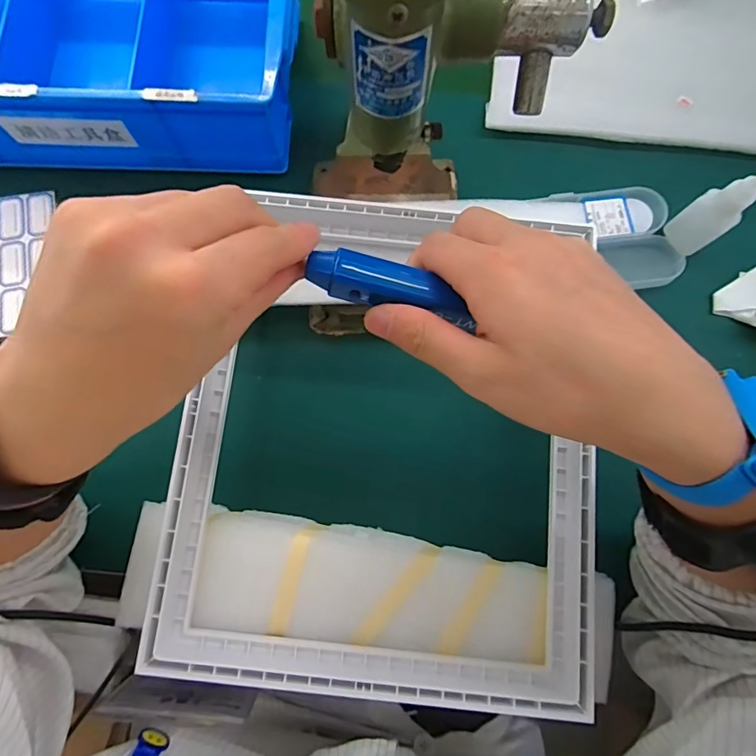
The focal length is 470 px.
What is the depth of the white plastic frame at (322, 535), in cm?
32.4
